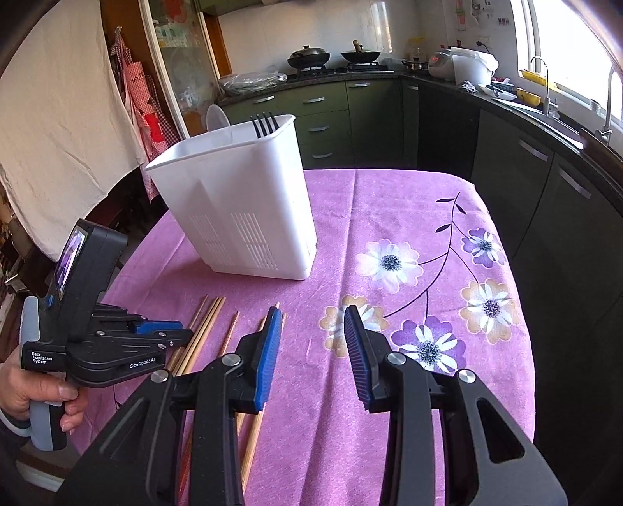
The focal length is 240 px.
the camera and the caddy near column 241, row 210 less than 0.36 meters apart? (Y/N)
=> Y
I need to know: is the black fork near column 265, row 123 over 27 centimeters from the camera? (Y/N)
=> N
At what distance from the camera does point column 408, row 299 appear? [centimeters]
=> 22 centimeters
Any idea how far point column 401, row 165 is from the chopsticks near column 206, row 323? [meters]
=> 1.93 meters
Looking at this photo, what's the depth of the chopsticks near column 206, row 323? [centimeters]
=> 24 centimeters
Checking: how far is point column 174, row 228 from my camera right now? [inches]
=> 15 inches
